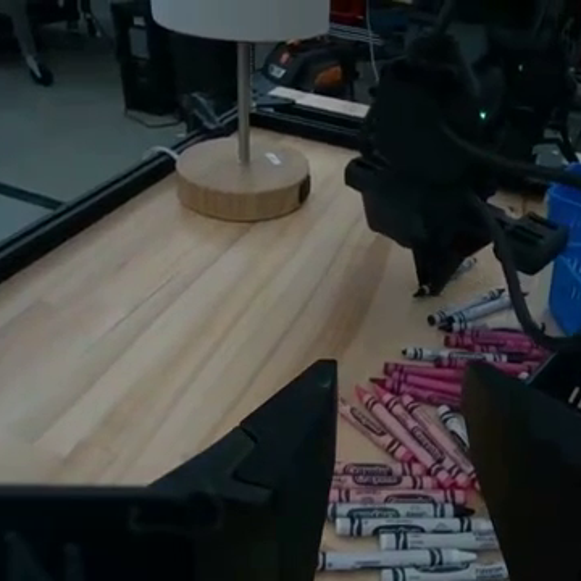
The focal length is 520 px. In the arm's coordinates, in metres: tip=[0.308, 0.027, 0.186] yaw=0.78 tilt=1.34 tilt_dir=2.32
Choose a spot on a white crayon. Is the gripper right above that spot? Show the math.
White crayon: at (480, 539)
Where the gripper would land: below the picture
Gap right in the picture ≈ 0.081 m
Gap up in the picture ≈ 0.082 m
Picture right, in the arm's axes = (cos(yaw), sin(yaw)) = (cos(0.78), sin(0.78)) = (0.711, 0.703)
Picture up, in the arm's axes = (-sin(yaw), cos(yaw)) = (-0.703, 0.711)
Move = gap right × picture right + gap up × picture up = 0.081 × (0.711, 0.703) + 0.082 × (-0.703, 0.711) = (0.000, 0.115) m
New position = tip + move = (0.308, 0.027) + (0.000, 0.115) = (0.308, 0.142) m
Distance to move = √(0.000² + 0.115²) = 0.115 m
Lined up (within 0.02 m)? 0.115 ≥ 0.02, so no
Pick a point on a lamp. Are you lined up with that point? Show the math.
Lamp: at (247, 186)
Where the gripper would land: below the picture
Gap right in the picture ≈ -0.103 m
Gap up in the picture ≈ 0.410 m
Picture right, in the arm's axes = (cos(yaw), sin(yaw)) = (cos(0.78), sin(0.78)) = (0.711, 0.703)
Picture up, in the arm's axes = (-sin(yaw), cos(yaw)) = (-0.703, 0.711)
Move = gap right × picture right + gap up × picture up = -0.103 × (0.711, 0.703) + 0.410 × (-0.703, 0.711) = (-0.361, 0.219) m
New position = tip + move = (0.308, 0.027) + (-0.361, 0.219) = (-0.053, 0.246) m
Distance to move = √((-0.361)² + 0.219²) = 0.422 m
Lined up (within 0.02 m)? 0.422 ≥ 0.02, so no
